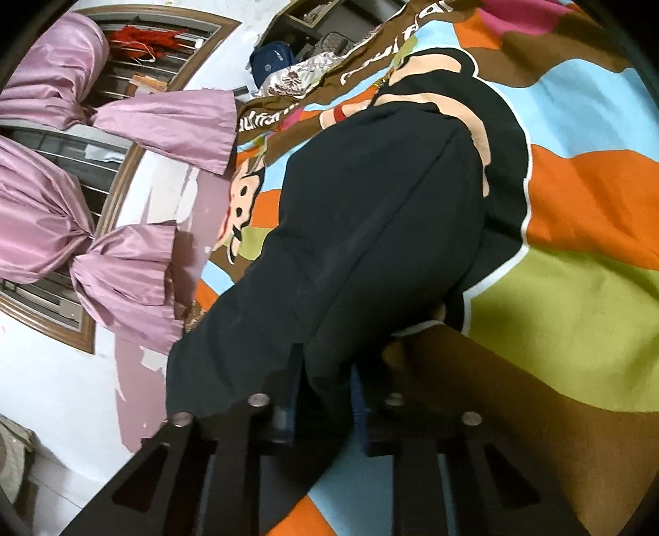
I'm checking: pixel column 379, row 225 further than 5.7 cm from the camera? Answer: yep
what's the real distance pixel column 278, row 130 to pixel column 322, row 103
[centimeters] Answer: 19.1 cm
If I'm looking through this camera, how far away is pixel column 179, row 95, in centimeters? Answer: 67.5 cm
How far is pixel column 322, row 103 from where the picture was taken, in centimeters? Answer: 42.9 cm
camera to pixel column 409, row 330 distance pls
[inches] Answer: 5.1 in
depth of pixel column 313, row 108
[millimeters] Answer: 438 mm
